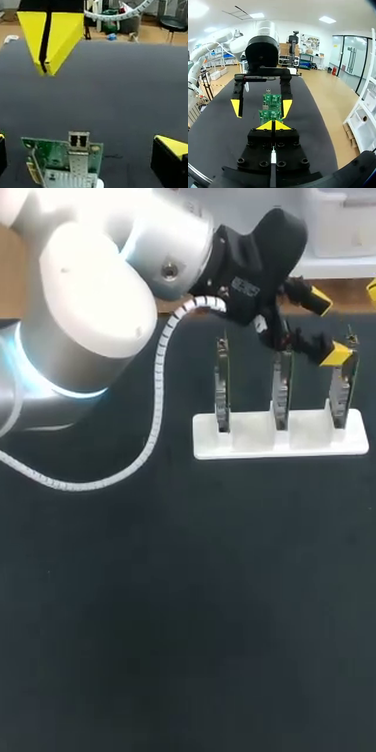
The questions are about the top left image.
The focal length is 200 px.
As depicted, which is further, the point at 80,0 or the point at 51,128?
the point at 51,128

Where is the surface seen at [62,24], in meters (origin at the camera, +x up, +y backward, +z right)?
(0.044, -0.121, -0.020)

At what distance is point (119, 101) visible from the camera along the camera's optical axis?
401 mm

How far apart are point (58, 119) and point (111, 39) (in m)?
1.97

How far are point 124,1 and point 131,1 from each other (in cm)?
11.4

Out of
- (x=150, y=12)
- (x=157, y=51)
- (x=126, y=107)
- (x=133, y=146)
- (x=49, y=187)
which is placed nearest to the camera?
(x=49, y=187)

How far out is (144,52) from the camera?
1.772ft

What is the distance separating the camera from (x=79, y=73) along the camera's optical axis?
1.518 feet

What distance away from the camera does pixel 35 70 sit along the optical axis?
0.47 m

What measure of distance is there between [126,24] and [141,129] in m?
2.05

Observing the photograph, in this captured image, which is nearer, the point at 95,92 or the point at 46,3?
the point at 46,3

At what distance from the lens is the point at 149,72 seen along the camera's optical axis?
0.47 meters

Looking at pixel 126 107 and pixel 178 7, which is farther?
pixel 178 7

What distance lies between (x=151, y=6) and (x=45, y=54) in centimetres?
289.2

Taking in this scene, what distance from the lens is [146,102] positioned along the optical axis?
0.40m

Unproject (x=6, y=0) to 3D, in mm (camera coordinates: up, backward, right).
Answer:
(1459, -2753, -1391)

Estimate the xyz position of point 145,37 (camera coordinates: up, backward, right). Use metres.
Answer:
(0.678, -2.358, 0.633)

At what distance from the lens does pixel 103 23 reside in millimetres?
2255

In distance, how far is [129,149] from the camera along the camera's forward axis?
31.8 centimetres

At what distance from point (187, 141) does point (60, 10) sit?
1.023 feet

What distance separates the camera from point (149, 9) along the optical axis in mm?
2646

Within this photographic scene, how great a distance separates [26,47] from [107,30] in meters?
1.88

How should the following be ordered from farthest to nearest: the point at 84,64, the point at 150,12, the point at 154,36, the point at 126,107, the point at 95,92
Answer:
the point at 150,12
the point at 154,36
the point at 84,64
the point at 95,92
the point at 126,107
